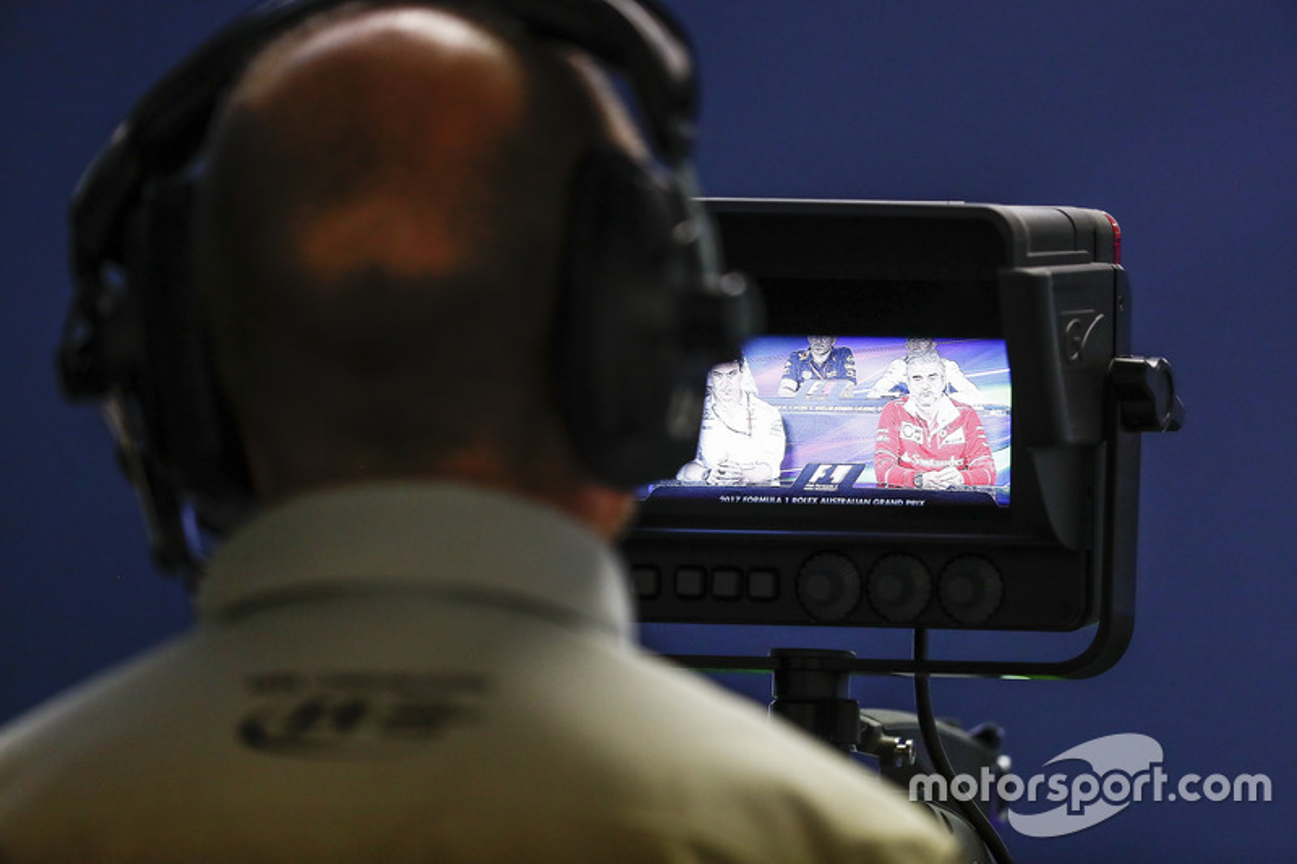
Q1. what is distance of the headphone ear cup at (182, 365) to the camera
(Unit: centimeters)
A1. 107.4 cm, roughly.

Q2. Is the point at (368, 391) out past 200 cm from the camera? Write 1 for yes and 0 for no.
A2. 0

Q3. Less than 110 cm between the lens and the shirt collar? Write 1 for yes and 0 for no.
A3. 1

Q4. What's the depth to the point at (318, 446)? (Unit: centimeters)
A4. It's about 93.0 cm away.

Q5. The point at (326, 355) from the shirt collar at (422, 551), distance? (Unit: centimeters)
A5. 8.1 cm or so.

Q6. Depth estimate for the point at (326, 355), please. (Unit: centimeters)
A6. Close to 91.2 cm.

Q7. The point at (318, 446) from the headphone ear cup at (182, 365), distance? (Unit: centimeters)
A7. It comes to 16.7 cm.

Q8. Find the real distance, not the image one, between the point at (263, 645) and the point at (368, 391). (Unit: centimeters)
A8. roughly 9.9 cm

